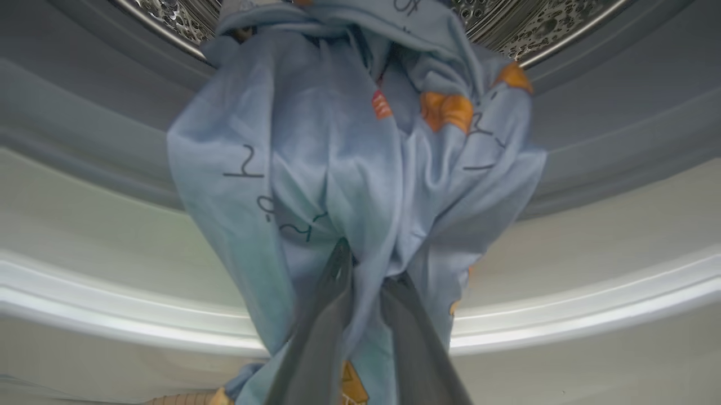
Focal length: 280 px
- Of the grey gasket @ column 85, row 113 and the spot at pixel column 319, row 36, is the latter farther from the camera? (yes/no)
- yes
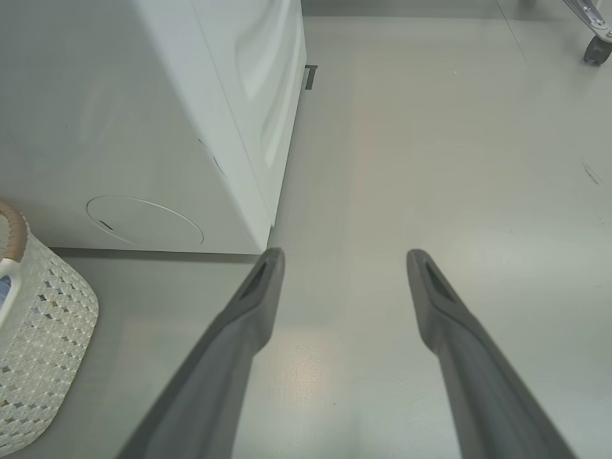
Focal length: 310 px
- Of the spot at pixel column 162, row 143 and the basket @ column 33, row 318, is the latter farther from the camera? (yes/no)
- yes
